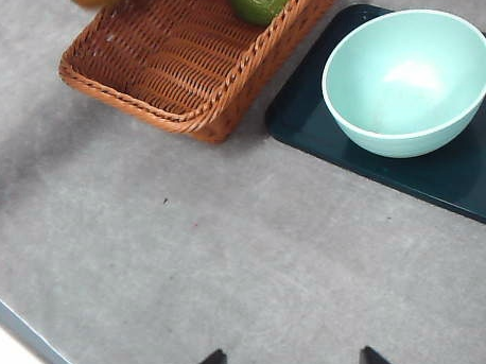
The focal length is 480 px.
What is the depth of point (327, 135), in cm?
41.1
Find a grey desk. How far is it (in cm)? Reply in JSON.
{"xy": [262, 263], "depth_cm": 37.6}
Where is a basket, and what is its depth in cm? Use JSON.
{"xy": [171, 71], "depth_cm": 48.6}
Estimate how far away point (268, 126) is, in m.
0.430
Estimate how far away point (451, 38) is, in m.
0.366
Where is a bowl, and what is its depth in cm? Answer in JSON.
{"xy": [409, 83], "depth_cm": 40.1}
